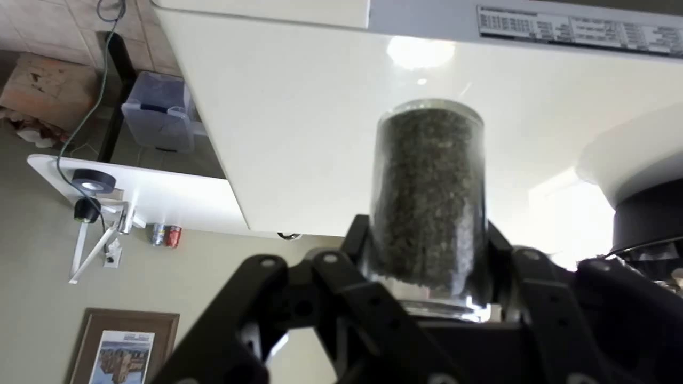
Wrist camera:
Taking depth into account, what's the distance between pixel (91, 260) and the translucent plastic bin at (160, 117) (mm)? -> 899
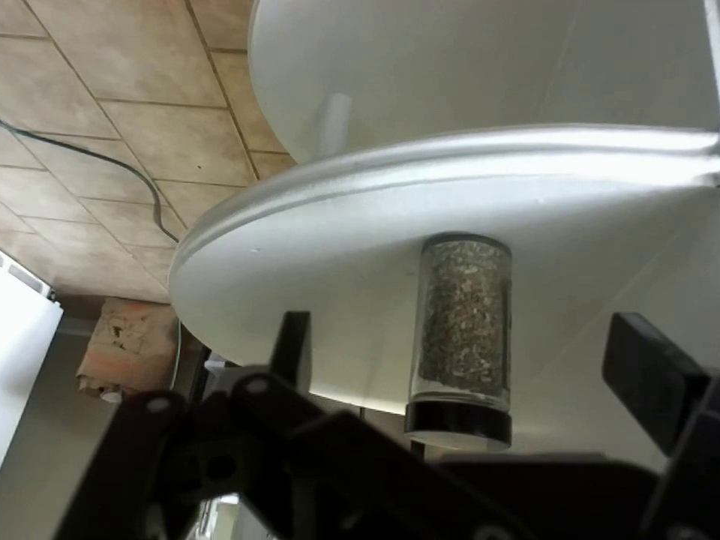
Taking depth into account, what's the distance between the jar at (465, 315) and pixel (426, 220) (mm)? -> 45
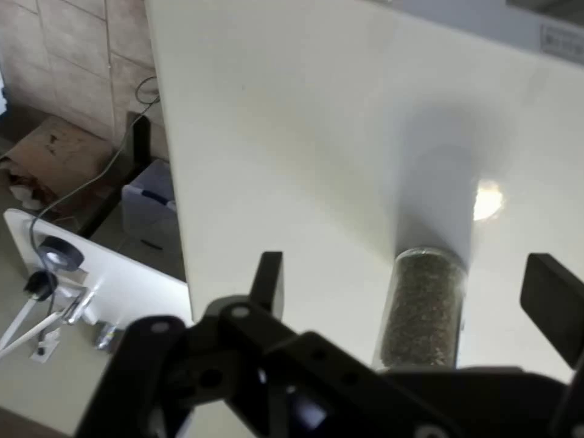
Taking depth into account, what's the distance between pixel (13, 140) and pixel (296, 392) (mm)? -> 2987
